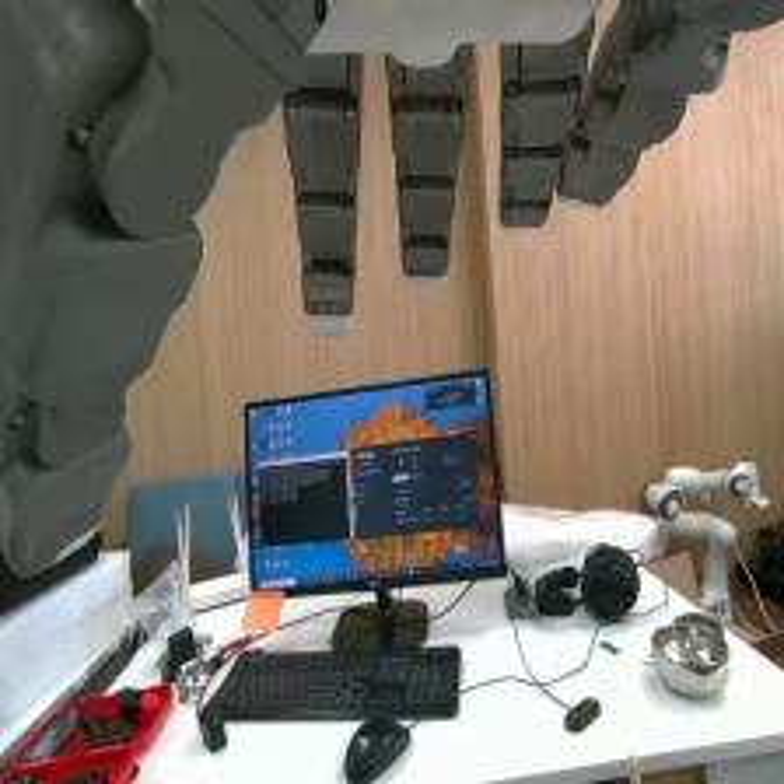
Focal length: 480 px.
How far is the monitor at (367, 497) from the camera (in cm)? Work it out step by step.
Actual size ~ 54.6 cm
Endpoints: (248, 509), (499, 484)
Size in the image = sqrt((499 - 248)**2 + (509 - 484)**2) = 252 px
Depth = focal length * actual size / size in the image = 480 * 54.6 / 252 = 104.0 cm
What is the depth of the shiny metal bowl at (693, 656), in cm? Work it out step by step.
Actual size ~ 10.8 cm
Endpoints: (654, 666), (725, 648)
Size in the image = sqrt((725 - 654)**2 + (666 - 648)**2) = 73 px
Depth = focal length * actual size / size in the image = 480 * 10.8 / 73 = 71.0 cm
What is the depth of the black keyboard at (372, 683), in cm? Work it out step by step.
Actual size ~ 43.9 cm
Endpoints: (221, 687), (459, 682)
Size in the image = sqrt((459 - 221)**2 + (687 - 682)**2) = 238 px
Depth = focal length * actual size / size in the image = 480 * 43.9 / 238 = 88.5 cm
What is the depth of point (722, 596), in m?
2.405
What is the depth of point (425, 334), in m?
2.702
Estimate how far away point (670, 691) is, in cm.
74.6
